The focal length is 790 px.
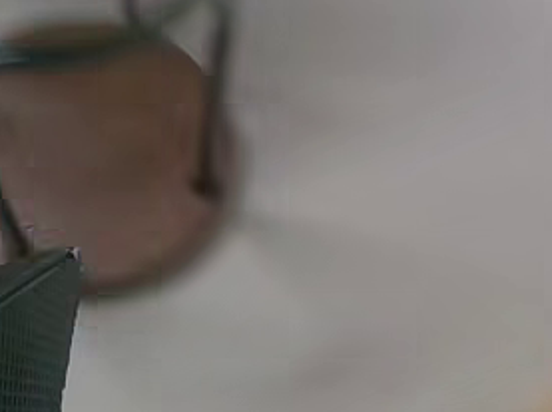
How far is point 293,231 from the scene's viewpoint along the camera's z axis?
0.916 ft

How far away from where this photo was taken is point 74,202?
10.62 inches

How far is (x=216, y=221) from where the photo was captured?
0.28 meters

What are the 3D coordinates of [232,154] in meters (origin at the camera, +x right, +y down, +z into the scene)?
(-0.016, -0.019, 0.286)

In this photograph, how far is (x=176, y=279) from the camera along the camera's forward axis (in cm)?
26.6

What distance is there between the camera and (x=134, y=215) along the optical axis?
0.27 metres

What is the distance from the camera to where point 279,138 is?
29.2 centimetres

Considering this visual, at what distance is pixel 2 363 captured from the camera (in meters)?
0.07

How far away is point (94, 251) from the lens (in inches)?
10.42

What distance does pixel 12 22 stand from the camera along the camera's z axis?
28.9cm

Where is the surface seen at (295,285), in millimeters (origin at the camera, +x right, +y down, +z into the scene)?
(7, 27, 272)
